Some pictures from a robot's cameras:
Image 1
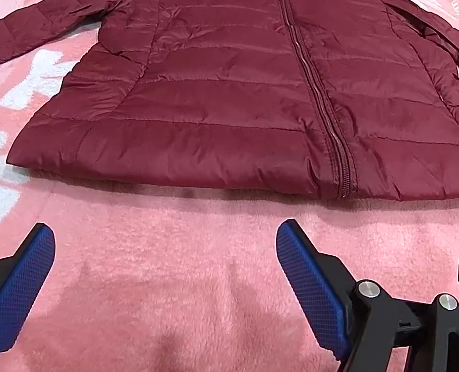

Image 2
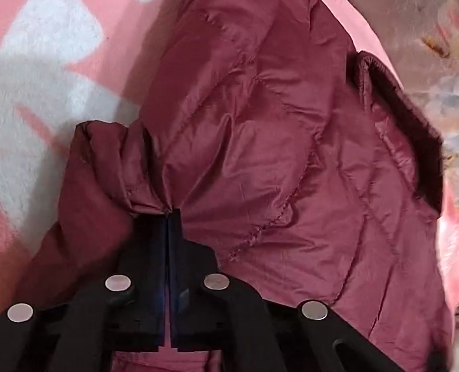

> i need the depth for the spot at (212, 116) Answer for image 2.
It's 11.6 centimetres away.
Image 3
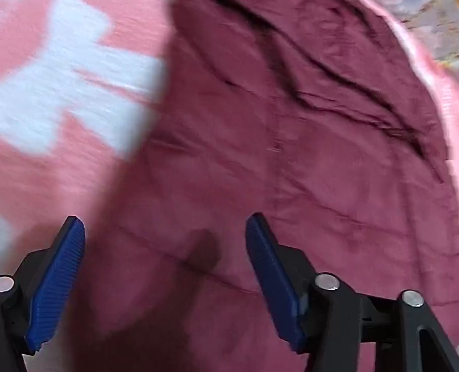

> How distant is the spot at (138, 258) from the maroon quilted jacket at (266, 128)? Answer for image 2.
My estimate is 7.7 centimetres.
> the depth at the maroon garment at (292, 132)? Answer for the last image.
21.3 centimetres, roughly.
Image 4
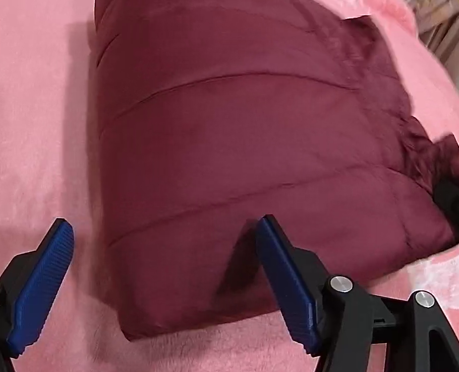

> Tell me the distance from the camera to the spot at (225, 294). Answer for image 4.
I'd say 12.1 centimetres.
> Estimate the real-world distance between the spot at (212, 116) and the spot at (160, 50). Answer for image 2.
About 5.5 centimetres apart.
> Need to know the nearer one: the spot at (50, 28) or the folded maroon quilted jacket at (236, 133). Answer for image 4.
The folded maroon quilted jacket at (236, 133).
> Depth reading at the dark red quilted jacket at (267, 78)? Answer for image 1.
That's 28.3 centimetres.
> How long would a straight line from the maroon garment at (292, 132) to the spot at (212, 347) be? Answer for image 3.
14.6 centimetres
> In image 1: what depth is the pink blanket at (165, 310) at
18.3 centimetres.
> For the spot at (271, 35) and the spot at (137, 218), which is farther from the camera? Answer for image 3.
The spot at (271, 35) is further.
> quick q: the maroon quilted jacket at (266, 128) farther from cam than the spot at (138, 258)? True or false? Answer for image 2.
true
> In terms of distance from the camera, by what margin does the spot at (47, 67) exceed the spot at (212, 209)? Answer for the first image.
8.5 centimetres.
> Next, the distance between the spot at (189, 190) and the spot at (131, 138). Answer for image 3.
4.0 centimetres or so.
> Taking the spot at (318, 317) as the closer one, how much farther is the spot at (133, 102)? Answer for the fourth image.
Around 7.6 centimetres deeper.
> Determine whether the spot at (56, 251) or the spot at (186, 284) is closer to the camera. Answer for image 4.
The spot at (56, 251) is closest.
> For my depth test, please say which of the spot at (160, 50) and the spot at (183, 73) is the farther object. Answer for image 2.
The spot at (160, 50) sits farther back.
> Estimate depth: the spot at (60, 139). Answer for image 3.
The spot at (60, 139) sits about 13.2 centimetres away.
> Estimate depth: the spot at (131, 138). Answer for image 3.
I'd estimate 15.4 centimetres.
